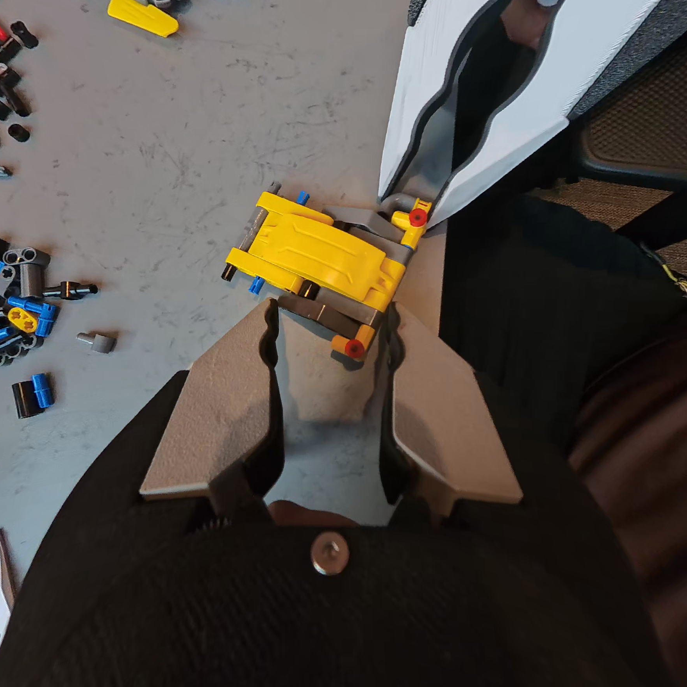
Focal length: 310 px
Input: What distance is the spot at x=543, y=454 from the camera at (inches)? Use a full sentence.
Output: The range from the camera to the spot at x=543, y=454 is 2.8 in.
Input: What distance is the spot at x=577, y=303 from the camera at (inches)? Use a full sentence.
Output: The range from the camera to the spot at x=577, y=303 is 9.9 in.
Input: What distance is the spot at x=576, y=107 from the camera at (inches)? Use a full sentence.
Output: The range from the camera to the spot at x=576, y=107 is 4.5 in.
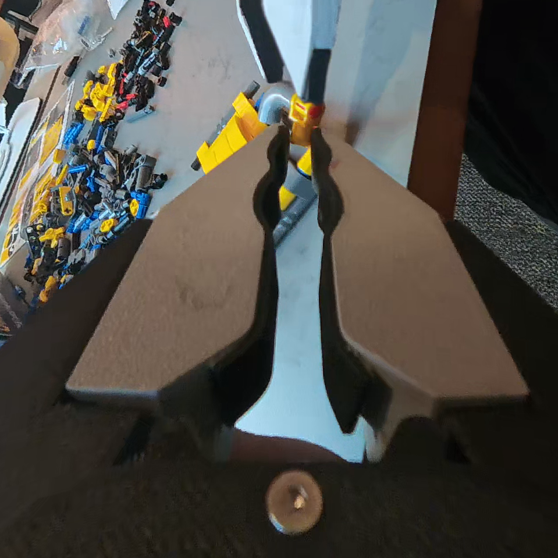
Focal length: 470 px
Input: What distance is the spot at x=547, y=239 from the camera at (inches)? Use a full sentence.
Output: The range from the camera to the spot at x=547, y=239 is 29.7 in.
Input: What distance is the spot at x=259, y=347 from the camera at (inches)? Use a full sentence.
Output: The range from the camera to the spot at x=259, y=347 is 3.0 in.
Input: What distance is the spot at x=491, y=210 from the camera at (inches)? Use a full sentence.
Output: The range from the camera to the spot at x=491, y=210 is 32.9 in.
